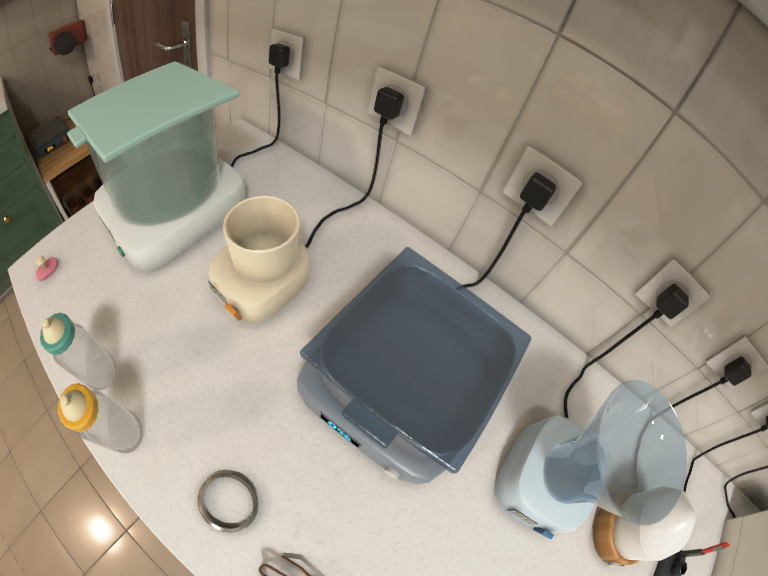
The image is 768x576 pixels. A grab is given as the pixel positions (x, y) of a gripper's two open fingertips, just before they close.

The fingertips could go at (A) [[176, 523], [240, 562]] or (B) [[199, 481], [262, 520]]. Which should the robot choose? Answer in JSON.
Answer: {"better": "B", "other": "misses"}

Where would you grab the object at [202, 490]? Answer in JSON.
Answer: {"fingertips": [[223, 465], [235, 541]]}

